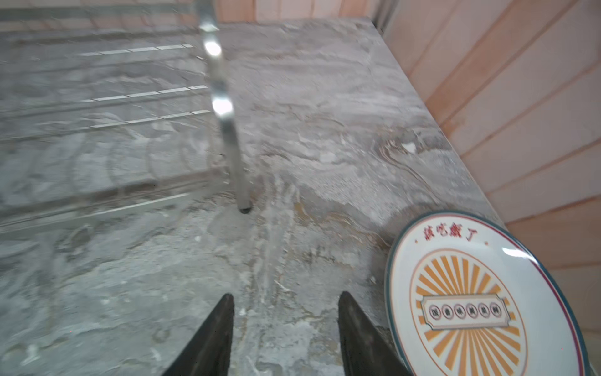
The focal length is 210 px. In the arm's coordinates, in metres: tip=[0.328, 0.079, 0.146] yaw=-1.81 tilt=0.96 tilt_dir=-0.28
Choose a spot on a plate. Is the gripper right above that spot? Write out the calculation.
Plate: pixel (480, 316)
Going straight down, the gripper lands at: (281, 305)
Error right in the image ≈ 0.214 m
Error up in the image ≈ -0.007 m
Image right, in the arm's axes = (cos(yaw), sin(yaw)) = (cos(-1.81), sin(-1.81)) = (-0.237, -0.972)
Image up, in the arm's axes = (-sin(yaw), cos(yaw)) = (0.972, -0.237)
Move = error right × image right + error up × image up = 0.214 × (-0.237, -0.972) + (-0.007) × (0.972, -0.237) = (-0.058, -0.206) m
Goal = tip + move = (0.328, 0.079) + (-0.058, -0.206) = (0.270, -0.127) m
Distance to move = √((-0.058)² + (-0.206)²) = 0.214 m
Lined up (within 0.02 m)? 0.214 ≥ 0.02, so no
